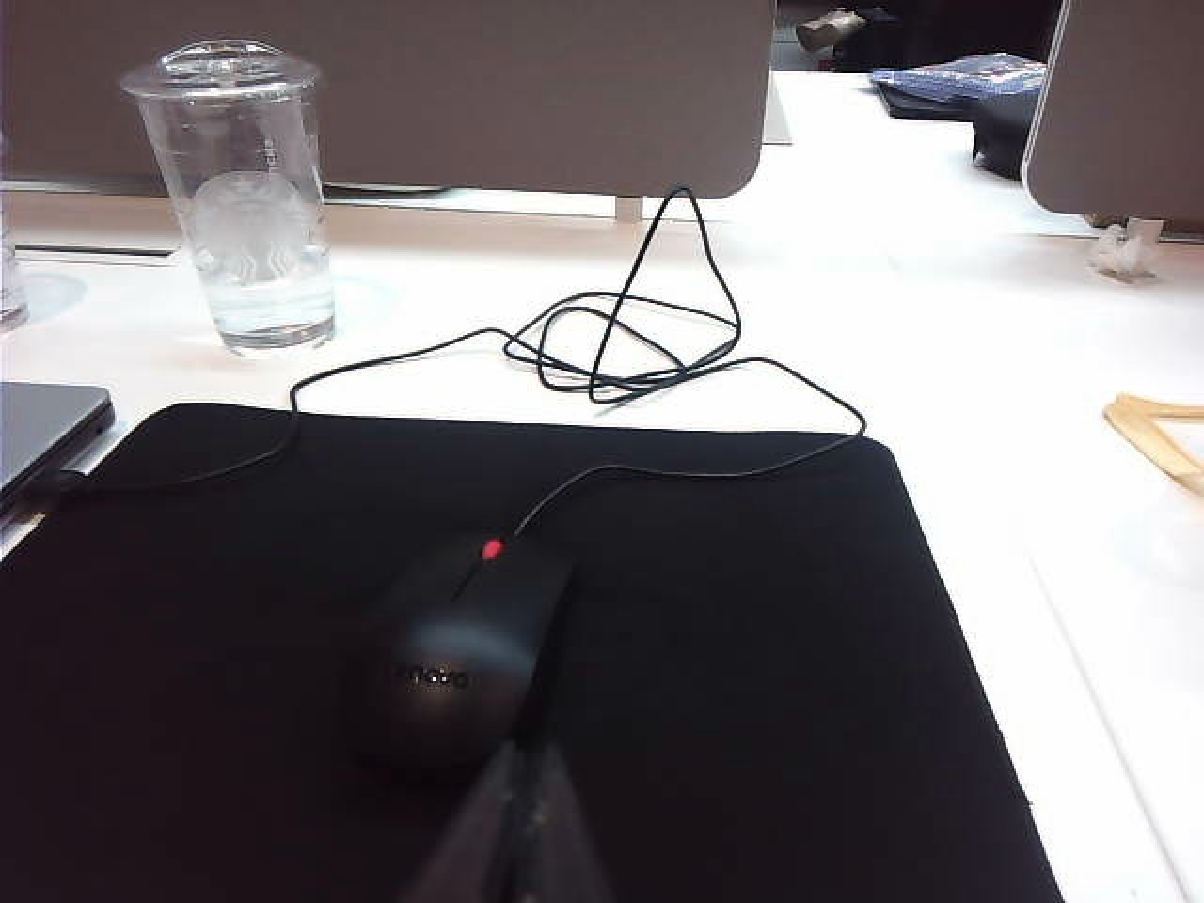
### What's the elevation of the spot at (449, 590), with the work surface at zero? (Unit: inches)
1.2 inches

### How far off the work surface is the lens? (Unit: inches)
8.7 inches

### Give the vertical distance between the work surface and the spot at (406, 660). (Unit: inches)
1.2 inches

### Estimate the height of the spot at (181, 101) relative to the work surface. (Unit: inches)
5.5 inches

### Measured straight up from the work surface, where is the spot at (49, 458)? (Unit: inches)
0.6 inches

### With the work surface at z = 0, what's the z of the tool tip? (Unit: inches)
5.5 inches

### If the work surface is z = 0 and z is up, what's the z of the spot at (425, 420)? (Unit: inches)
0.0 inches

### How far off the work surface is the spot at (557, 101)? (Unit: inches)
3.7 inches

